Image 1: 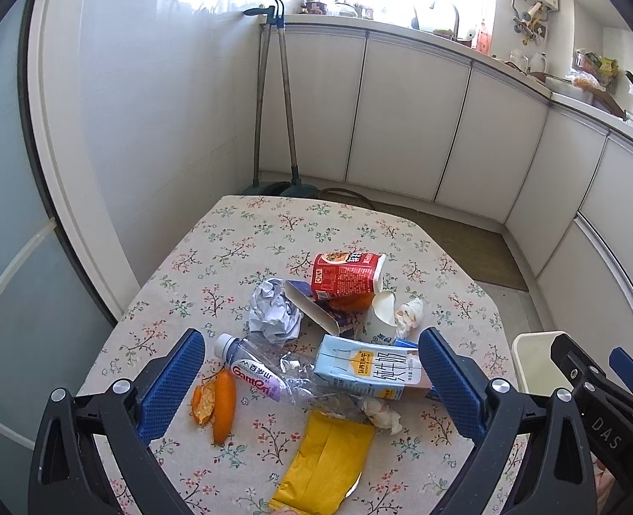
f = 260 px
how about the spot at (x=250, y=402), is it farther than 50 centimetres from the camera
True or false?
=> false
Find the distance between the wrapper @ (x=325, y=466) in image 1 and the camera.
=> 19.6 centimetres
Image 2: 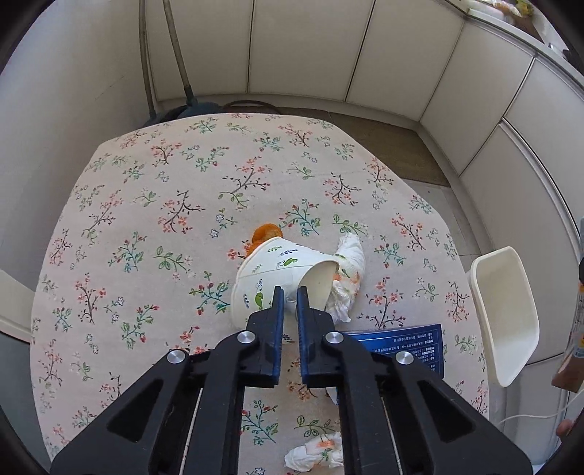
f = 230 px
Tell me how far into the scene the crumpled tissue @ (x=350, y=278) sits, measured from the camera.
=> 19.3 centimetres
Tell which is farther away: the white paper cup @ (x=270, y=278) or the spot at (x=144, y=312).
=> the spot at (x=144, y=312)
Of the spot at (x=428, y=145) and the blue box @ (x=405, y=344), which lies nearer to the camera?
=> the blue box @ (x=405, y=344)
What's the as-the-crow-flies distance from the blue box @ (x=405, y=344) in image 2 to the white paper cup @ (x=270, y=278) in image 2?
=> 12.6 centimetres
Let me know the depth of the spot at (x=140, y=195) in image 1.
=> 46.5 centimetres
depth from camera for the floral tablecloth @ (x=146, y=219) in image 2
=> 21.8 centimetres
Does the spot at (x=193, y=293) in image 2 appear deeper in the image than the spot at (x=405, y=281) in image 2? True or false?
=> false
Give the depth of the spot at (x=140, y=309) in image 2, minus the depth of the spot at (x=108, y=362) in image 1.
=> -7.6 centimetres
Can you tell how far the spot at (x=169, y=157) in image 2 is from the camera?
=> 26.3 centimetres
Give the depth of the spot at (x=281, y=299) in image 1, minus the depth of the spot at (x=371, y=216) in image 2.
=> 4.7 centimetres
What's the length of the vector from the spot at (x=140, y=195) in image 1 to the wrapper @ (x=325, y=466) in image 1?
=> 58.2 centimetres
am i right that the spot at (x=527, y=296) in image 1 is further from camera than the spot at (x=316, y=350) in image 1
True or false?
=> true
